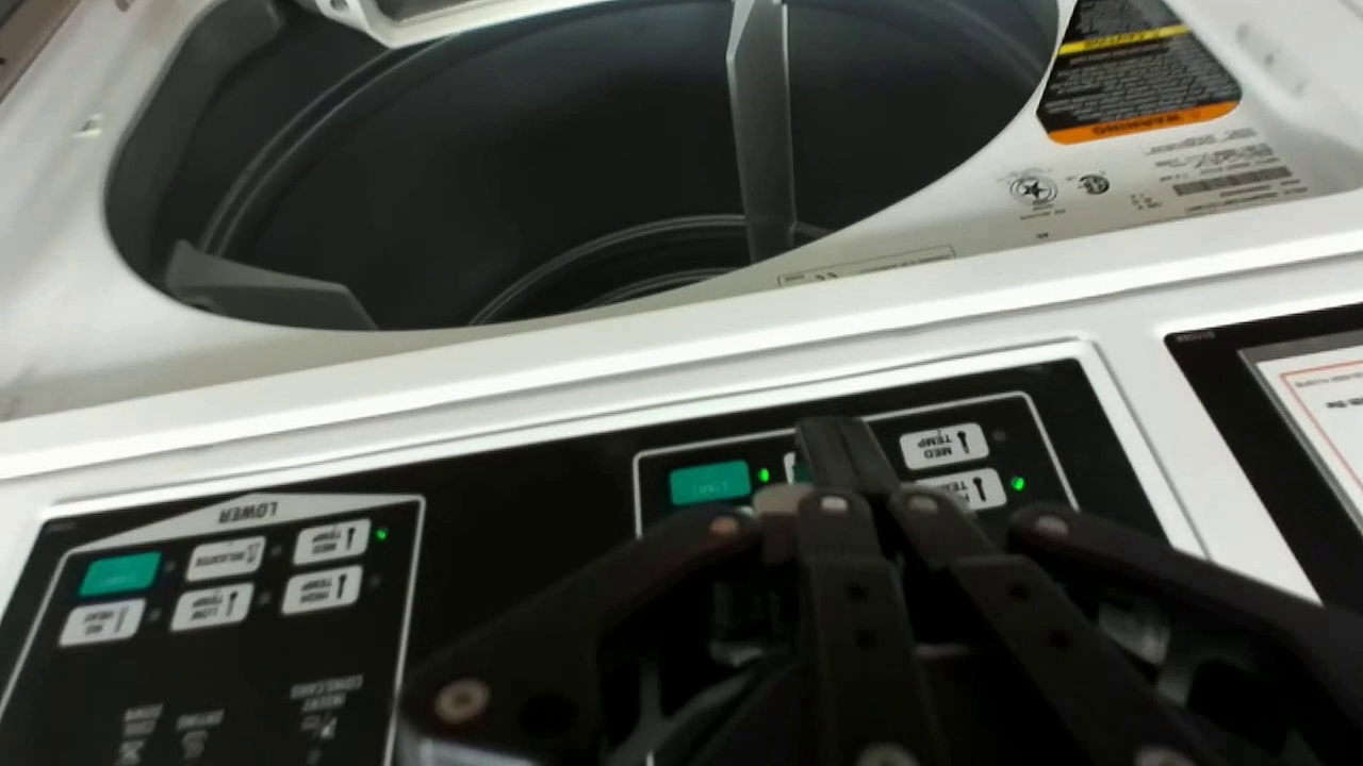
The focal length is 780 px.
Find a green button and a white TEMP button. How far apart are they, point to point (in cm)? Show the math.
Green button: at (125, 572), depth ~ 24.5 cm
White TEMP button: at (101, 623), depth ~ 23.6 cm
Gap in the image plane ~ 1.3 cm
Depth gap = 24.5 - 23.6 = 0.9 cm
Straight-line distance = sqrt(gap in the image plane**2 + depth gap**2) = sqrt(1.3**2 + 0.9**2) = 1.6 cm
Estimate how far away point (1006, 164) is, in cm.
32.3
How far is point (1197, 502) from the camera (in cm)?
20.9
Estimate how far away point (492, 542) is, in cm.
23.2
